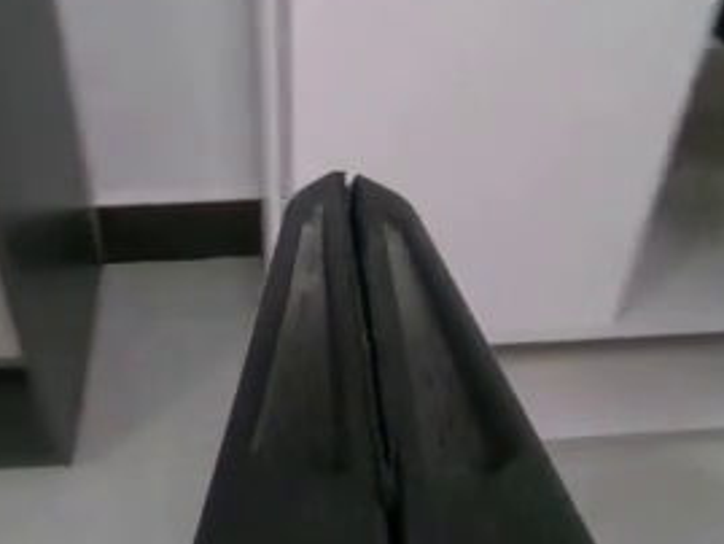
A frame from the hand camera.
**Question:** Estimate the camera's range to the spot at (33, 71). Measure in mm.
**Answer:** Looks like 623 millimetres.

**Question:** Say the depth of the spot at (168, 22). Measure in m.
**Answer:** Maybe 0.724 metres.

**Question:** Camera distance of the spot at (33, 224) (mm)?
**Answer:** I'd say 611 millimetres.

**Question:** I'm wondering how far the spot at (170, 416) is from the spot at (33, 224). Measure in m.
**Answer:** 0.216 metres or so.

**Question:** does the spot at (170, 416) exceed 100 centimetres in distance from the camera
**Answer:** no

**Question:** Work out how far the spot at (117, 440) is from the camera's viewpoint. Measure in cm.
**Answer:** The camera is 72.0 centimetres from the spot at (117, 440).

